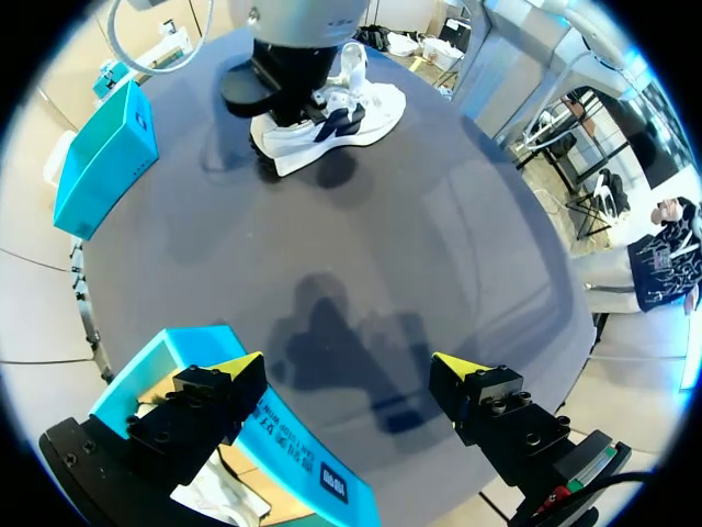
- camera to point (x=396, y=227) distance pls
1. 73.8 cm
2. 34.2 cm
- 2. 34.2 cm
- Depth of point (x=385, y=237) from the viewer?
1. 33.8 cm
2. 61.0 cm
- 1. 33.8 cm
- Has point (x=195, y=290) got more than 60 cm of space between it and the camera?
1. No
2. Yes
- 1. No
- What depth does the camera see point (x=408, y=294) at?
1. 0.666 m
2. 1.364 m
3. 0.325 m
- 3. 0.325 m
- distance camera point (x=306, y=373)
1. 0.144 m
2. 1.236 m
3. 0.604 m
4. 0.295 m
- 4. 0.295 m
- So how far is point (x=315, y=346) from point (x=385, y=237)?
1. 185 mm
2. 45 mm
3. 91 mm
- 1. 185 mm
